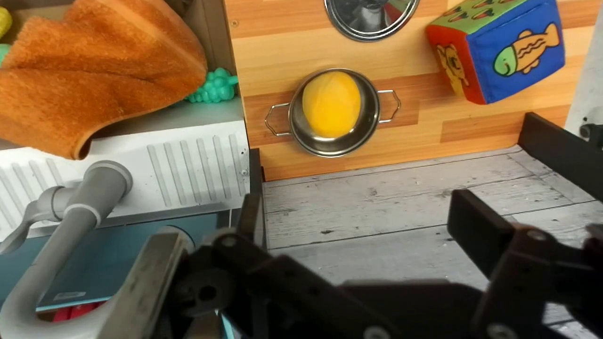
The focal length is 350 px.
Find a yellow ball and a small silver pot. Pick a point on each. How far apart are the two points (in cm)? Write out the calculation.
Yellow ball: pixel (331, 92), depth ≈ 34.0 cm
Small silver pot: pixel (327, 147), depth ≈ 38.4 cm
Gap in the image plane ≈ 5.1 cm
Depth gap = 38.4 − 34.0 = 4.4 cm
Distance = √(gap in the image plane² + depth gap²) = √(5.1² + 4.4²) = 6.7 cm
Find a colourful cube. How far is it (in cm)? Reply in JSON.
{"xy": [495, 36], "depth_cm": 28.9}
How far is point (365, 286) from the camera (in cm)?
9.1
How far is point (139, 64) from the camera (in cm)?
35.6
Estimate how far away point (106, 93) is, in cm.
33.4
